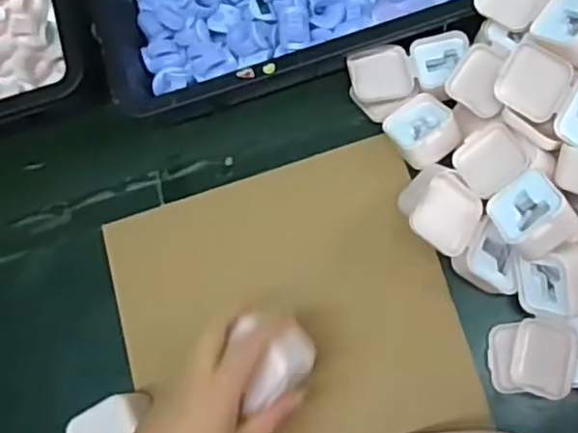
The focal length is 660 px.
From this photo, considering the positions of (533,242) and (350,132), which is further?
(350,132)

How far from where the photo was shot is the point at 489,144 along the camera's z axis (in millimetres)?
529

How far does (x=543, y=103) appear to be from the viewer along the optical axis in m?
0.503

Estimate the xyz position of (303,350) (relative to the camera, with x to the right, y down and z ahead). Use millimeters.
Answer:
(14, 96, 493)

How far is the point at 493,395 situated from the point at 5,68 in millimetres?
541

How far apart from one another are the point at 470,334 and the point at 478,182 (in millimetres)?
129

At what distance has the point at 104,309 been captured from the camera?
654 millimetres

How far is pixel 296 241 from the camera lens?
2.069 ft

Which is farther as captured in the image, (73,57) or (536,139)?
(73,57)

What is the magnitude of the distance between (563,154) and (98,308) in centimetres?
43.7

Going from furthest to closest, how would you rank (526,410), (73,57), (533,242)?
(73,57)
(526,410)
(533,242)

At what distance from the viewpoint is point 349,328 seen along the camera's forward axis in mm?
634

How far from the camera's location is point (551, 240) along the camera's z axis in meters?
0.466

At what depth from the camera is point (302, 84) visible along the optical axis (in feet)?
2.087

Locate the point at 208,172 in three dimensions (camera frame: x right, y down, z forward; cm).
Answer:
(-6.9, -4.3, 63.6)

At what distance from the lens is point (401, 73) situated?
58.1 cm

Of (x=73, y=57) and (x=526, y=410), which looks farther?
(x=73, y=57)

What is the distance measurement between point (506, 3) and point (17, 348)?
533mm

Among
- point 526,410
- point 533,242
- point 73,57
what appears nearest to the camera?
point 533,242

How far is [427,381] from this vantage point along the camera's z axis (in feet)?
2.077

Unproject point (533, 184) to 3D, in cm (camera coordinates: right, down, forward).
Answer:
(18.8, -2.4, 48.1)

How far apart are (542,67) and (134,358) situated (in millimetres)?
424

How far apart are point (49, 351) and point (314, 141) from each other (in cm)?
30.1
